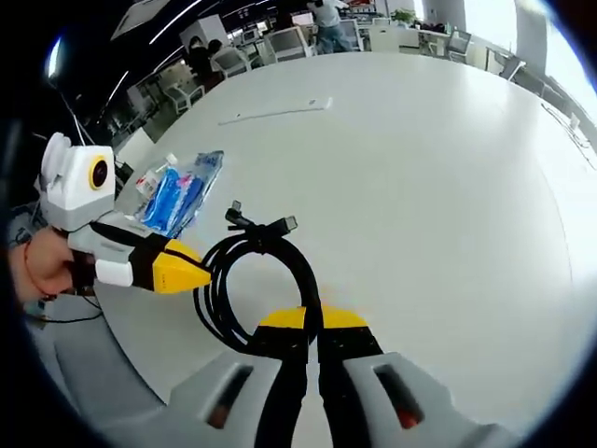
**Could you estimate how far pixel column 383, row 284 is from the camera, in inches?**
6.3 inches

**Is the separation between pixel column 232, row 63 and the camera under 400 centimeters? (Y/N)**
Y

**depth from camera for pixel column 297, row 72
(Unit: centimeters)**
55.3 centimeters

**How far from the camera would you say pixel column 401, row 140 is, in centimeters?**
25.2 centimeters

